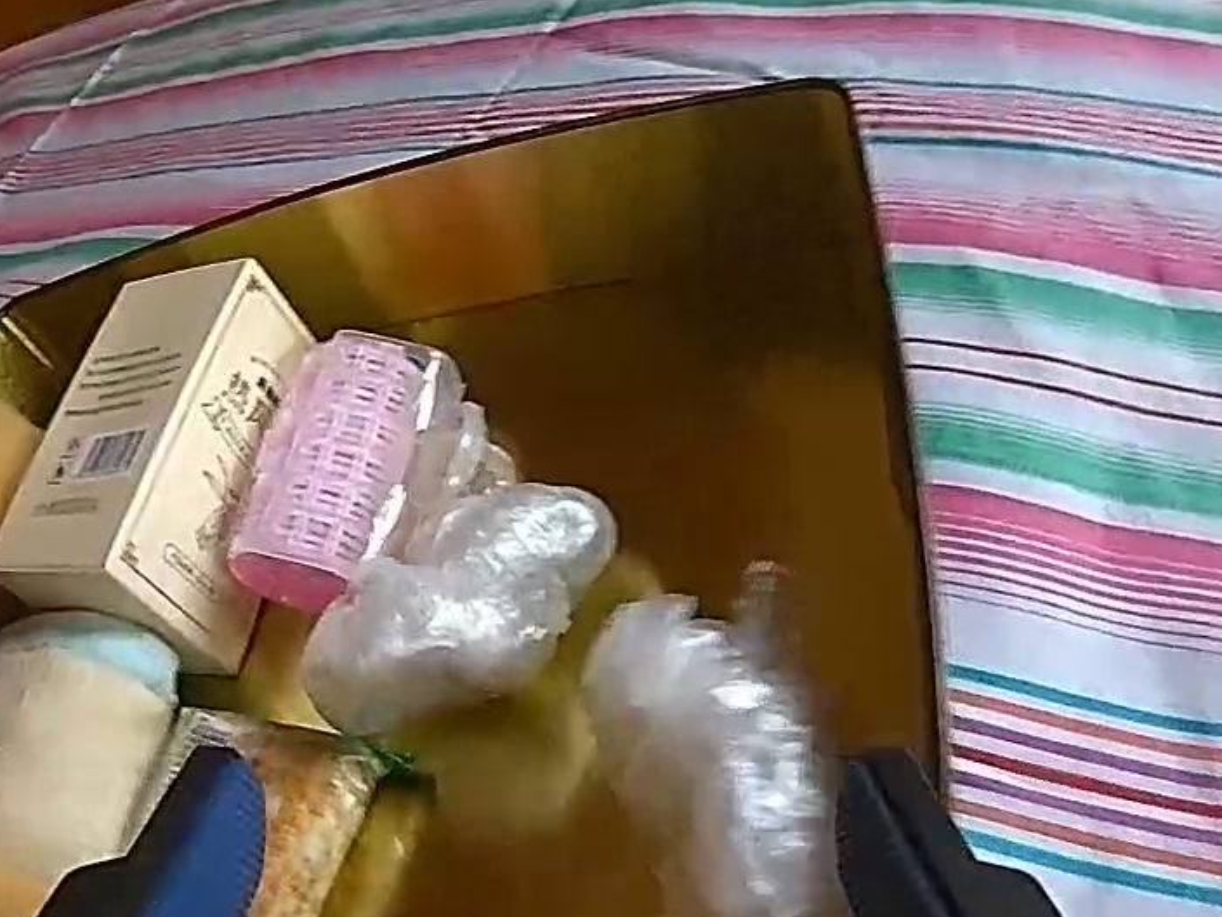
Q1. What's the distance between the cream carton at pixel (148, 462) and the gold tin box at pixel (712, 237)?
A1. 14.8 centimeters

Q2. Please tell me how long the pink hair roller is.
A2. 7.0 centimeters

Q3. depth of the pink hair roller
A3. 24.0 centimeters

